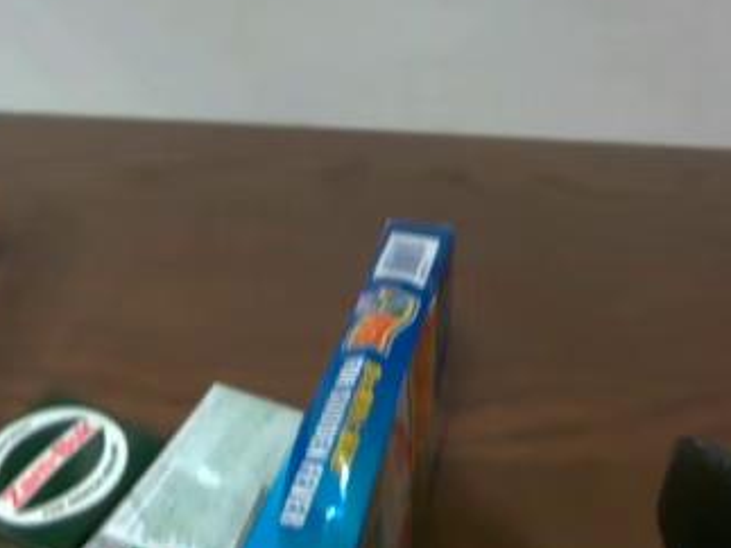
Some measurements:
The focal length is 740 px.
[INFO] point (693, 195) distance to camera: 22.0 inches
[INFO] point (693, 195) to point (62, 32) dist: 19.6 inches
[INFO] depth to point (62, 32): 21.8 inches
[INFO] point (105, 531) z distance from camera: 9.9 inches
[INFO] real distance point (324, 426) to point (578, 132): 18.9 inches
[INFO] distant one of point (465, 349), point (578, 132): Point (578, 132)
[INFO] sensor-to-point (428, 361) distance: 10.4 inches
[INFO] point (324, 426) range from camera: 7.8 inches
